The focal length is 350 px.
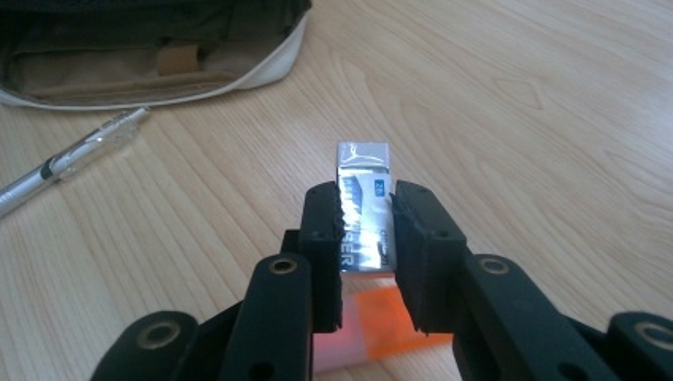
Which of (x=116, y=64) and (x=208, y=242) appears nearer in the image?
(x=208, y=242)

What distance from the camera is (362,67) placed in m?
0.212

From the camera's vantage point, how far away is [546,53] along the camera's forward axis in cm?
20.4

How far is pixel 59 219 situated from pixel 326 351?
158 millimetres

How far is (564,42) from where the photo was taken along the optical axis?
0.207 meters

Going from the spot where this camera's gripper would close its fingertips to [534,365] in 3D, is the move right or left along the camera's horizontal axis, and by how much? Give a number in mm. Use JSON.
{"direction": "right", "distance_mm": 18}

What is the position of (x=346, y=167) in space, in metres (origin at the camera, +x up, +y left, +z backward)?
(0.006, -0.003, -0.096)

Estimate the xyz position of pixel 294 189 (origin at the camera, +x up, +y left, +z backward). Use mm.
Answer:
(0, 21, -175)

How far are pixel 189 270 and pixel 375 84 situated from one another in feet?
0.467

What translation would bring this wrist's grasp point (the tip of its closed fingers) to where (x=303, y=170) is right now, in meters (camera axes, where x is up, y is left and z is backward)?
(0.017, 0.025, -0.067)

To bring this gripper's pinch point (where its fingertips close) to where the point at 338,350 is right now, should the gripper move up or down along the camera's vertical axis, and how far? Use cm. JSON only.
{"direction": "down", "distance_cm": 5.2}

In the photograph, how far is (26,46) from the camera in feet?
0.755

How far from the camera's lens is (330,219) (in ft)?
0.255

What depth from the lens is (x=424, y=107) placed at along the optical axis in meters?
0.193

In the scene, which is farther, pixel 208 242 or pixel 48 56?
pixel 48 56

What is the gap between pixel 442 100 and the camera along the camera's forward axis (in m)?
0.193

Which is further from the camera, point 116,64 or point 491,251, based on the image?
point 116,64

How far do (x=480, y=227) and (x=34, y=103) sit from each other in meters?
0.262

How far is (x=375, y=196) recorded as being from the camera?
0.092 m

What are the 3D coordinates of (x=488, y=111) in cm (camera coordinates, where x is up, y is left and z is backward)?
(4.2, -8.3, -18.7)

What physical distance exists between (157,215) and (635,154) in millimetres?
239

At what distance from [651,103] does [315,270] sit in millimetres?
210

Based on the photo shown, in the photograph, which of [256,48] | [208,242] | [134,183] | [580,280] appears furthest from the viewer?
[256,48]

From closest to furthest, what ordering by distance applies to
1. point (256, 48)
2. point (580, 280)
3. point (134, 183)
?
point (580, 280) < point (134, 183) < point (256, 48)

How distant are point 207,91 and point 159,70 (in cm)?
3.4

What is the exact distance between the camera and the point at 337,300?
76mm

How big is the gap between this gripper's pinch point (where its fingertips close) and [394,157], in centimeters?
7.3
